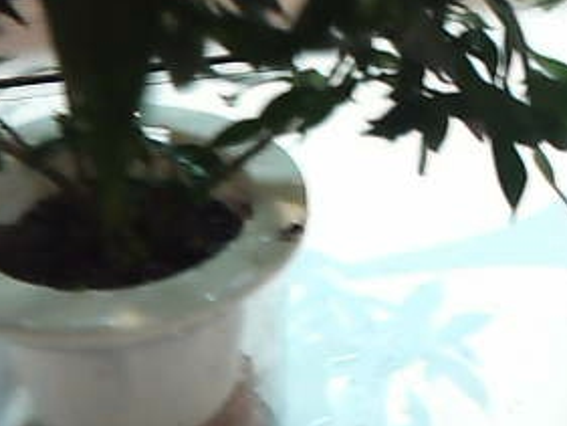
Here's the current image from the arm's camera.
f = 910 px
Prompt: What's the spatial distance between the point at (233, 267) and the point at (402, 354)?
(A) 37.2 centimetres
(B) 18.2 centimetres
(C) 26.0 centimetres
(D) 53.2 centimetres
Response: (B)

Prompt: The point at (509, 156) — depth?
(A) 35.7 centimetres
(B) 52.4 centimetres
(C) 24.4 centimetres
(D) 16.6 centimetres
Response: (C)

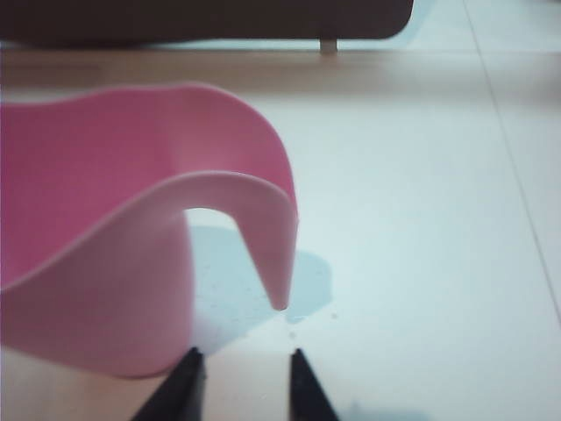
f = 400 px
Prompt: What's the spatial distance between the point at (540, 64) and the point at (269, 189)?
(A) 25.7 centimetres
(B) 53.4 centimetres
Response: (B)

Prompt: The point at (540, 64) — depth?
(A) 53.1 centimetres
(B) 99.5 centimetres
Response: (A)

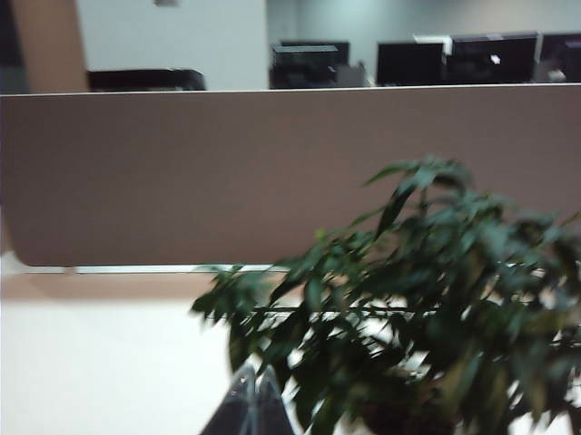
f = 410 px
Prompt: What's the spatial distance between the point at (118, 99) and the point at (384, 135)?
(A) 46.9 centimetres
(B) 85.1 centimetres
(C) 154.4 centimetres
Response: (A)

Prompt: The point at (232, 246) — depth?
(A) 81.7 centimetres
(B) 165.8 centimetres
Response: (A)

